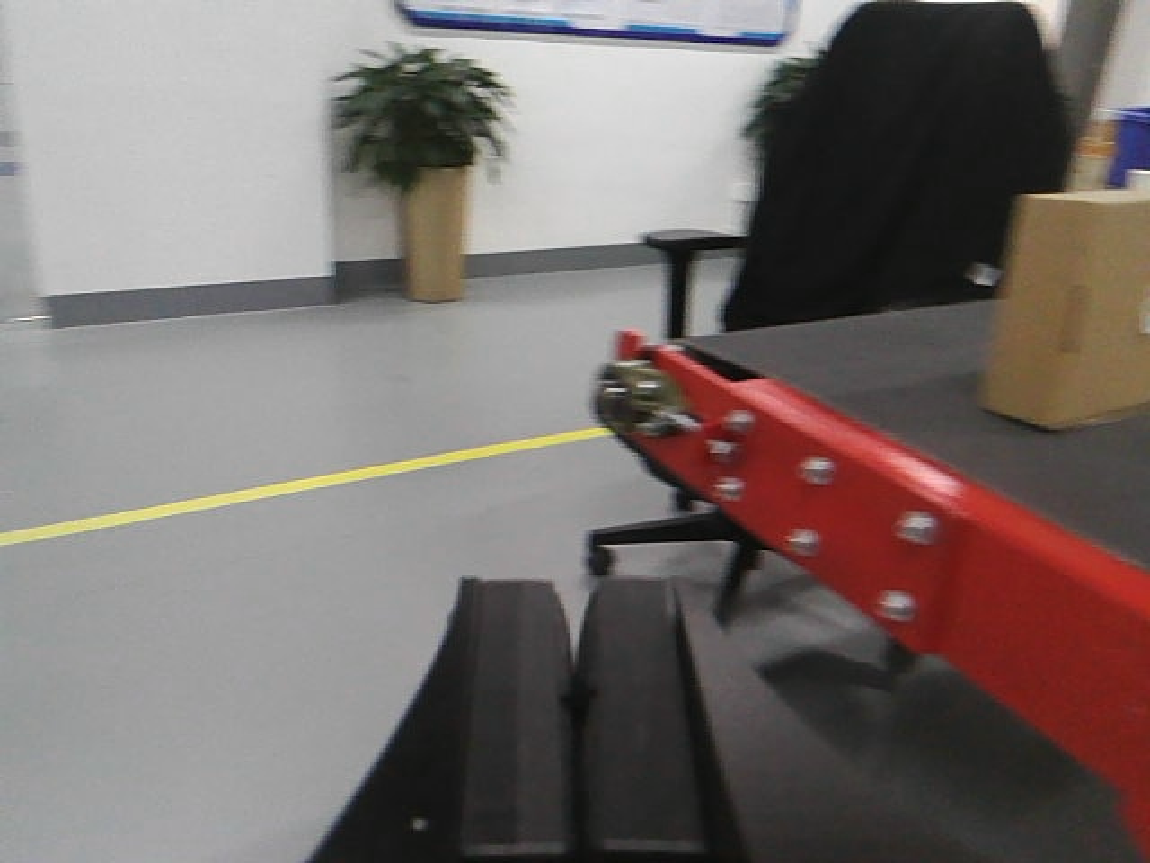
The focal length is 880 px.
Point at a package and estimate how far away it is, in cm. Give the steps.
Position in the image: (1077, 306)
Endpoints: (1064, 193), (1064, 428)
Apparent size = 428 - 193 = 235 px
Physical size ≈ 18.9 cm
Distance = focal length × physical size / apparent size = 880 × 18.9 / 235 = 70.8 cm
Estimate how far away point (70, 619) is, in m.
1.62
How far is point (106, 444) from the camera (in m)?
2.27
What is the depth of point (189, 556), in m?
1.82
